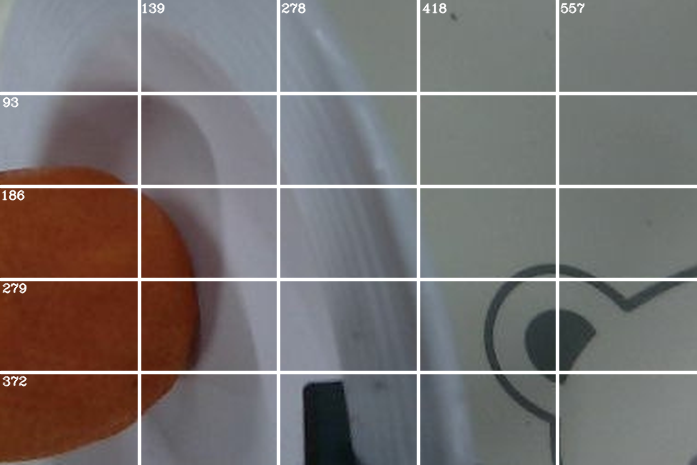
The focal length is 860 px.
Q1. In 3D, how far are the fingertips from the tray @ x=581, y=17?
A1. Roughly 9.5 centimetres.

